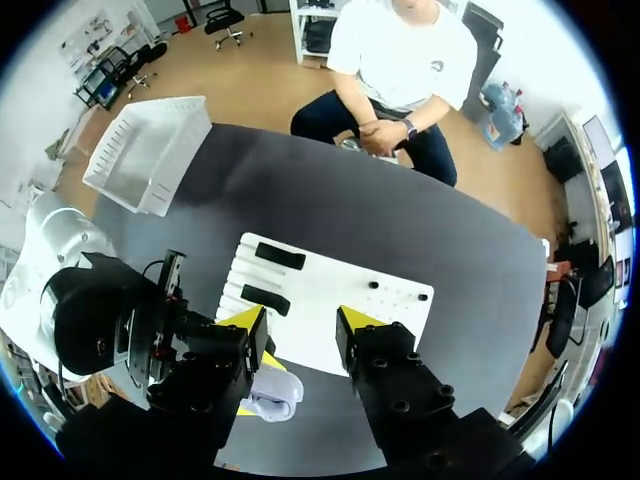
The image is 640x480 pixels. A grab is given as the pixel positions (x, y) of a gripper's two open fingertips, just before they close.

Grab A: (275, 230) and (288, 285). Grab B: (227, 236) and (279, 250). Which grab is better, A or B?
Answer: A

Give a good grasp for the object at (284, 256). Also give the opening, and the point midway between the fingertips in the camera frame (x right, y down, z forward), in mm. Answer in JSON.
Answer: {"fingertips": [[277, 272], [286, 243]], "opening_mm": 42, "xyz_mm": [-36, 34, 285]}

